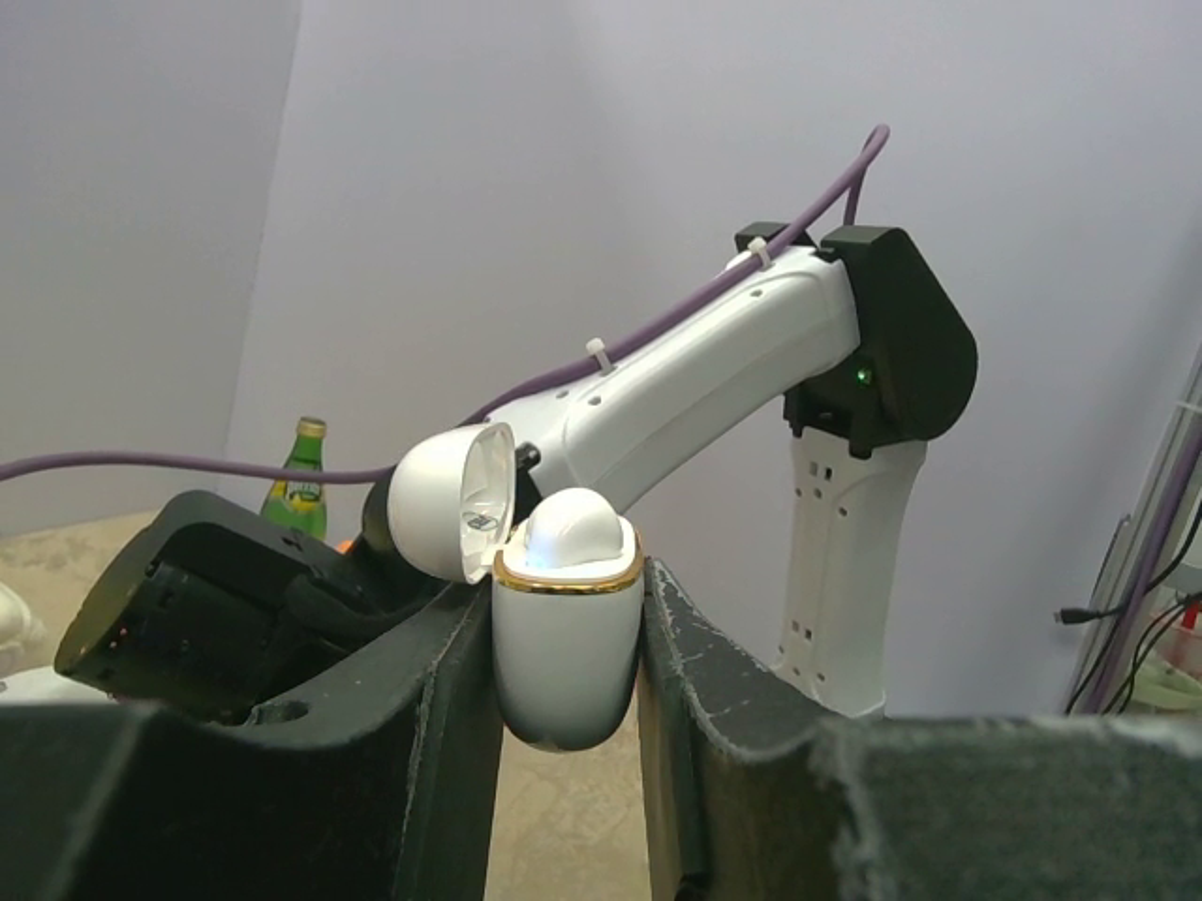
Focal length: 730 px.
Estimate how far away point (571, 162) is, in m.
0.800
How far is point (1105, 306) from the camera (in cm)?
67.7
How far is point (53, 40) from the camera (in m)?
0.627
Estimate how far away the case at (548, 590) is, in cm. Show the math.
Actual size ≈ 5.0 cm
Opposite edges: (449, 431), (624, 712)
Size in the image = √((624 - 449)² + (712 - 431)²) = 331 px
Depth = focal length × actual size / size in the image = 730 × 5.0 / 331 = 11.0 cm
